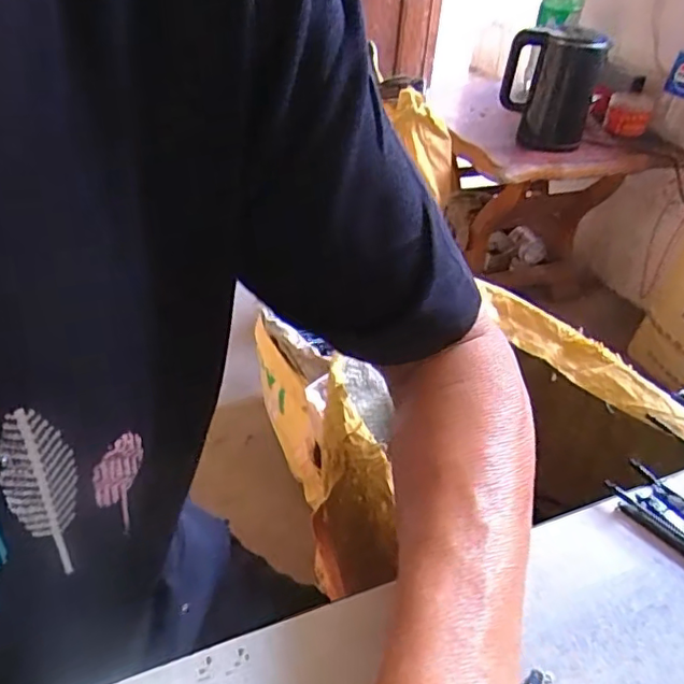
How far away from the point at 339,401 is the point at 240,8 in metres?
0.30

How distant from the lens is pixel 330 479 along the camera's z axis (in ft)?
1.59

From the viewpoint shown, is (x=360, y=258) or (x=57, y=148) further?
(x=360, y=258)

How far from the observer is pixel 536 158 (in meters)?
1.45

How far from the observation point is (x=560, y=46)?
1.39 meters

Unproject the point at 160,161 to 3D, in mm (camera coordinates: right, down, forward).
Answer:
(-60, -59, 206)

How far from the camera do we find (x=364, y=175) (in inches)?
9.63

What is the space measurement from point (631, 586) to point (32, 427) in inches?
10.37

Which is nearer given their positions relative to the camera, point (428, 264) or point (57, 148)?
point (57, 148)

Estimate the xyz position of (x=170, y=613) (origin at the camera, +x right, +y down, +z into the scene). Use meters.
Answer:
(-0.102, 0.161, 0.370)

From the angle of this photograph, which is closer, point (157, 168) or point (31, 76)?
point (31, 76)

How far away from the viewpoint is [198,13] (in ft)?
0.63

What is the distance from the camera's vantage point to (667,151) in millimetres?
1595

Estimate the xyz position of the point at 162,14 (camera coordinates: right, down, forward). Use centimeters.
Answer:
(-5.4, -9.9, 18.9)

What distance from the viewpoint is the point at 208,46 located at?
198 mm

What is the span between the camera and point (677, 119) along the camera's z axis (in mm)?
1705

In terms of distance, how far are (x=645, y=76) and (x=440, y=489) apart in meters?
1.76

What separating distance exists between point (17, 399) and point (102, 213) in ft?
0.21

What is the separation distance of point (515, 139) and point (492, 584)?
1.46m

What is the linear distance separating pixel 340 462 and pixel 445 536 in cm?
24.7

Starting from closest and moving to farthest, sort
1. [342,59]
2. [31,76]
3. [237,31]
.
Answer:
[31,76] → [237,31] → [342,59]

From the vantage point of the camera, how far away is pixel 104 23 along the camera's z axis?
18.0 cm

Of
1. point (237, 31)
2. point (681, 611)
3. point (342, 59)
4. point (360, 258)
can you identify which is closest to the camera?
point (237, 31)
